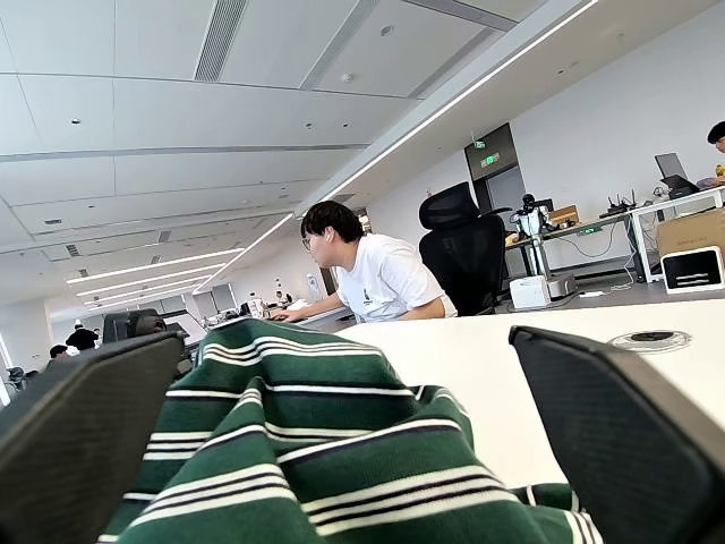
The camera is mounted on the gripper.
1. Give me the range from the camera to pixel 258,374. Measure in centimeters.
15.1 cm.
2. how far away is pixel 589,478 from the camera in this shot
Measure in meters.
0.063 m.
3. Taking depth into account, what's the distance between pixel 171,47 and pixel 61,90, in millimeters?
689 mm.
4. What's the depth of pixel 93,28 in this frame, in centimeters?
169.1 cm.
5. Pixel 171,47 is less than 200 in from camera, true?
Yes.
